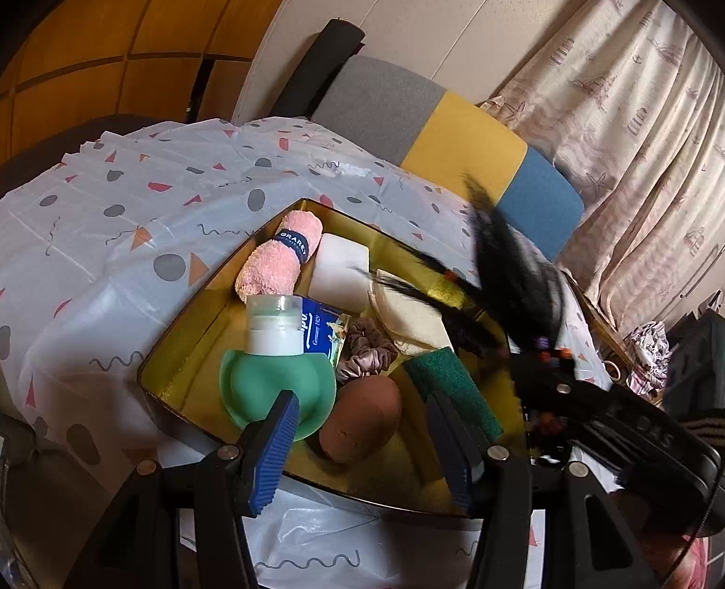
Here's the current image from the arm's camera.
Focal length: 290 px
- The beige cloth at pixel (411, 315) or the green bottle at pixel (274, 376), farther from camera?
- the beige cloth
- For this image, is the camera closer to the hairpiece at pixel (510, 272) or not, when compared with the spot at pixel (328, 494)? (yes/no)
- no
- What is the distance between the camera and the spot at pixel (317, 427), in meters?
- 0.161 m
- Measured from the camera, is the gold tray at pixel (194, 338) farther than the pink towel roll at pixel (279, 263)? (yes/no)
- no
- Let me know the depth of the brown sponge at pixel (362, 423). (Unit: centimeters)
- 16.7 cm
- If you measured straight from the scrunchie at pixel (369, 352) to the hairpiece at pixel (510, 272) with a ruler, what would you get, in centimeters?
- 11.8 cm
